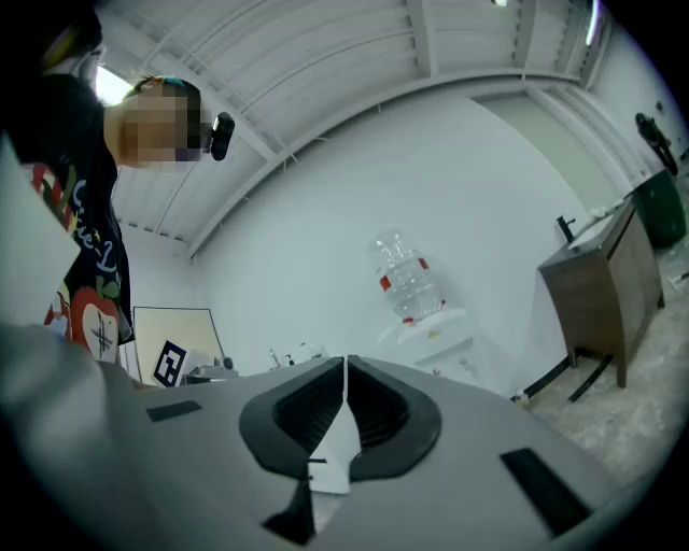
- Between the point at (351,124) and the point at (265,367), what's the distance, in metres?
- Roughly 2.52 meters.
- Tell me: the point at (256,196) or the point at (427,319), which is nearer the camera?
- The point at (427,319) is closest.
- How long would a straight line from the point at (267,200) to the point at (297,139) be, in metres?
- Around 0.71 meters.
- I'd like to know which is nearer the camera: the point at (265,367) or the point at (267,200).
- Closer: the point at (265,367)
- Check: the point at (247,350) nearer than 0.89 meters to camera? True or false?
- False
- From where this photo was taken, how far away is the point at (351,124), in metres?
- The point at (351,124) sits about 1.31 meters away.
